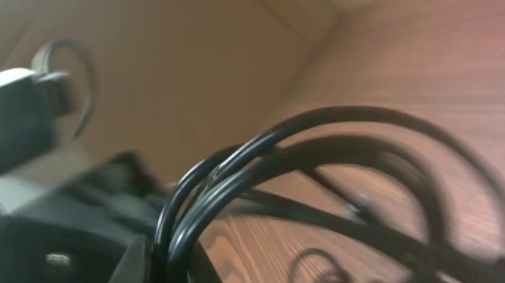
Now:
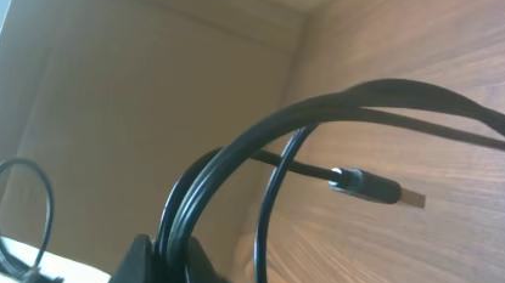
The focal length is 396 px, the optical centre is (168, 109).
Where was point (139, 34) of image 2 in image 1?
out of view
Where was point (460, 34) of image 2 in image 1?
[502, 84]
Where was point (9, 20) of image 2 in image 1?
out of view
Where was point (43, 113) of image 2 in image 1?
[52, 19]
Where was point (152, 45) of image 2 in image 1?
out of view
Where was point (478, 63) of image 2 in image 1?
out of view
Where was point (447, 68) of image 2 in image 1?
[475, 112]
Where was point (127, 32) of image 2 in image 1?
out of view
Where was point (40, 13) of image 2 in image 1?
out of view
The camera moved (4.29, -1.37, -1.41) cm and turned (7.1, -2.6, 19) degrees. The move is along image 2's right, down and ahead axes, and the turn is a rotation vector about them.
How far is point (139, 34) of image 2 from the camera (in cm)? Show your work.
Match in image 1: out of view, so can't triangulate
Estimated depth ≈ 100.3 cm
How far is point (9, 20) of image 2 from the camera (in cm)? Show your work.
Match in image 1: out of view, so can't triangulate
Estimated depth ≈ 101.5 cm
